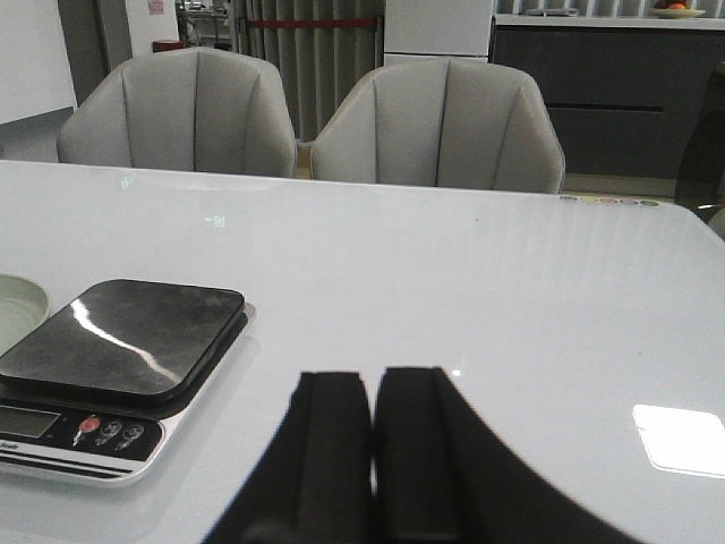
line length the scale seen at (126, 341) to pixel (564, 430) (centimeters)	31.2
the scale seen at (126, 341) distance from lens (centimeters)	40.2
depth of pixel (564, 430) (centimeters)	38.1
pixel (554, 235) camera depth (centimeters)	69.9
